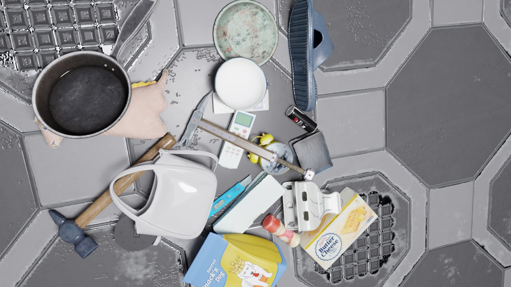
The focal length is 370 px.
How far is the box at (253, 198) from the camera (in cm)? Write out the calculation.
Edge pixels: (273, 176), (216, 233)
Actual size across the view ≈ 20.0 cm
Apparent size = sqrt((273 - 216)^2 + (233 - 176)^2) = 81 px
Depth = focal length * actual size / apparent size = 370 * 20.0 / 81 = 91.4 cm
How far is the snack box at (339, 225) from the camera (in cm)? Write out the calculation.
Edge pixels: (363, 199), (309, 255)
Actual size across the view ≈ 21.0 cm
Apparent size = sqrt((363 - 309)^2 + (255 - 199)^2) = 78 px
Depth = focal length * actual size / apparent size = 370 * 21.0 / 78 = 99.6 cm
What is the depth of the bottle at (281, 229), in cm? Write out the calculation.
Edge pixels: (264, 218), (299, 243)
Actual size across the view ≈ 11.2 cm
Apparent size = sqrt((299 - 264)^2 + (243 - 218)^2) = 43 px
Depth = focal length * actual size / apparent size = 370 * 11.2 / 43 = 96.4 cm
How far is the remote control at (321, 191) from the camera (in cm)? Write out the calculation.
Edge pixels: (287, 207), (328, 190)
Actual size across the view ≈ 11.8 cm
Apparent size = sqrt((328 - 287)^2 + (207 - 190)^2) = 44 px
Depth = focal length * actual size / apparent size = 370 * 11.8 / 44 = 99.2 cm
